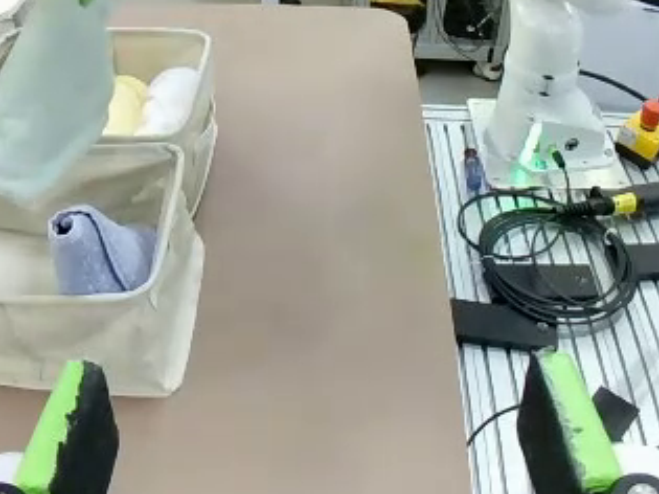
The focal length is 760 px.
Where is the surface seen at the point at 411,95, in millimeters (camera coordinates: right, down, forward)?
(117, -214, 1057)

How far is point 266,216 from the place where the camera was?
2.840ft

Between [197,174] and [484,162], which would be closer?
[197,174]

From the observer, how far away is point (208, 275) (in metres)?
0.799

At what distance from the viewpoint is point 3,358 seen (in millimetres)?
656

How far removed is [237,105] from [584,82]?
1.837 m

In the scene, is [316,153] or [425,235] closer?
[425,235]

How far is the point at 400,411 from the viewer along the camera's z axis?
69.0cm

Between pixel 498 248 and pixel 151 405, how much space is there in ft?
1.846

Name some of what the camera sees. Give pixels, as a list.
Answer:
- white roll (172, 97)

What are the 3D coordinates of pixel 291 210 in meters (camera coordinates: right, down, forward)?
(-0.043, -0.042, 0.875)

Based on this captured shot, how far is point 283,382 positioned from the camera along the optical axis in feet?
2.328

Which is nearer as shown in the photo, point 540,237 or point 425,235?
point 425,235

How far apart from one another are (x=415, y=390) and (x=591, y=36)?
199.0 cm

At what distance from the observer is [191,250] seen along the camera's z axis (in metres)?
0.787

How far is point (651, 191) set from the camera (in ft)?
3.616

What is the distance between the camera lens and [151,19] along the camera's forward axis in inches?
47.13

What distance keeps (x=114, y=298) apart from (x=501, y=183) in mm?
719
